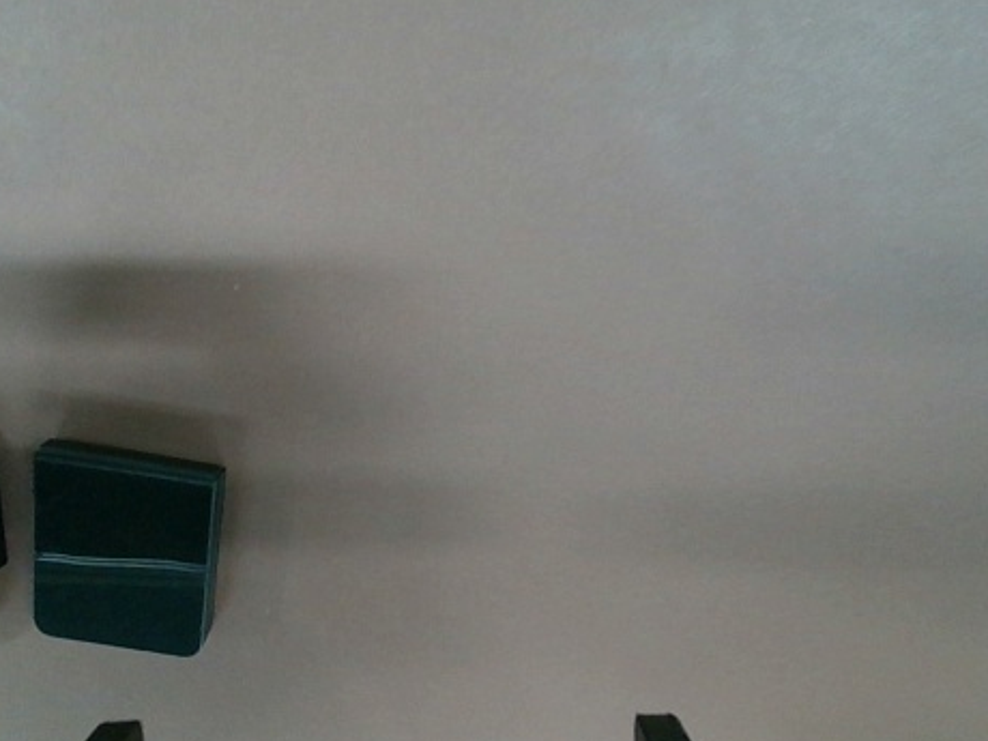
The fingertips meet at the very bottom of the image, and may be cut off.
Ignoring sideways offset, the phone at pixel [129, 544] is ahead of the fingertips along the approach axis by 7 in.
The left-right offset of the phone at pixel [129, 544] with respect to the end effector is 4 in to the left.
